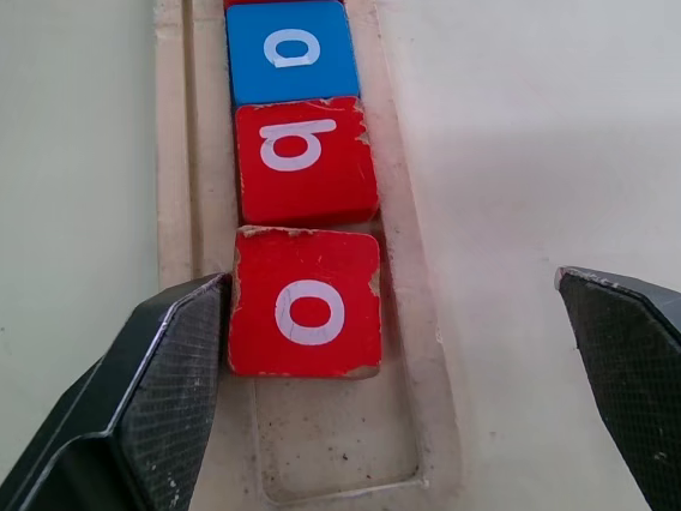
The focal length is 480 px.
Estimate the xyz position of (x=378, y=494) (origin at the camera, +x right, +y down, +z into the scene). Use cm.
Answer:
(0.8, 4.8, 9.3)

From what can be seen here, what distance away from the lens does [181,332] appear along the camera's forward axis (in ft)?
0.240

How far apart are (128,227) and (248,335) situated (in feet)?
0.130

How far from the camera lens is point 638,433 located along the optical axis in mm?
72

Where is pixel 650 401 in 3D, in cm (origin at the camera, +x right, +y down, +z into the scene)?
(4.7, 2.2, 6.9)

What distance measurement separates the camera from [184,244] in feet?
0.343

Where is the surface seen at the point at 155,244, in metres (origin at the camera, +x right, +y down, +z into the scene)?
(-0.042, -0.003, 0.107)

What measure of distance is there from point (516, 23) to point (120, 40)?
10.9cm

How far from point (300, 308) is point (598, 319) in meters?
0.056

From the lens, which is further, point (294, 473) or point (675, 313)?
point (294, 473)

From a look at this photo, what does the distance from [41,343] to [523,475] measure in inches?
4.08

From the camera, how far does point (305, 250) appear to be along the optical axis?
10.0 cm

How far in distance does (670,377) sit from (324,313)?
0.059m

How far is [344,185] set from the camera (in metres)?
0.105

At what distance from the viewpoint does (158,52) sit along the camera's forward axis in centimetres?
11.9

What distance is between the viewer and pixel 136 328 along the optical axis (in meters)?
0.070

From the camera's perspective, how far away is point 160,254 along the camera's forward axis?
0.339ft

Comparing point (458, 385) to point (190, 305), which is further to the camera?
point (458, 385)

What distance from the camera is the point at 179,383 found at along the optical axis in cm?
7.1

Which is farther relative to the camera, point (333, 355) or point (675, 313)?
point (333, 355)

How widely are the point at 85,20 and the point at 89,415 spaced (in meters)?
0.112
